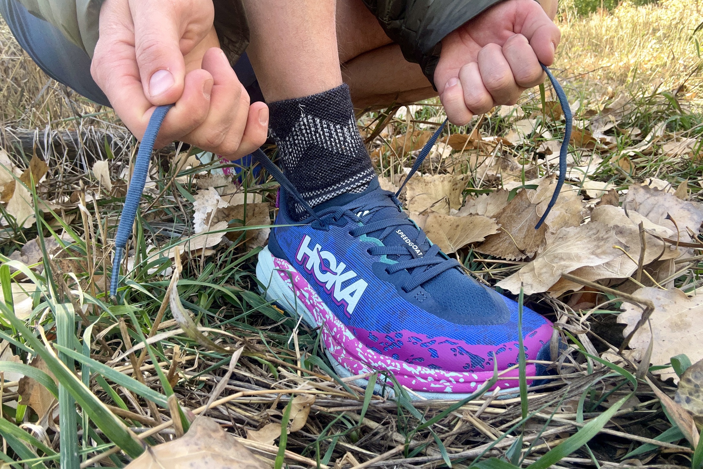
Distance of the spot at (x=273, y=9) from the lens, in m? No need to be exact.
About 0.38 m.

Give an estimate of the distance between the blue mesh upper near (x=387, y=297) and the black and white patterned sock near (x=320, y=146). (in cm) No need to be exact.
Approximately 13 cm.

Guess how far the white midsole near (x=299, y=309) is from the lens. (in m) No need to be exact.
About 0.41 m.

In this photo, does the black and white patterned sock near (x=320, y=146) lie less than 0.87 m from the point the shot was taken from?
Yes

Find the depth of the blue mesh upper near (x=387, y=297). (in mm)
Its depth is about 373 mm.

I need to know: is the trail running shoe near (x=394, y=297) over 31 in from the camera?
No

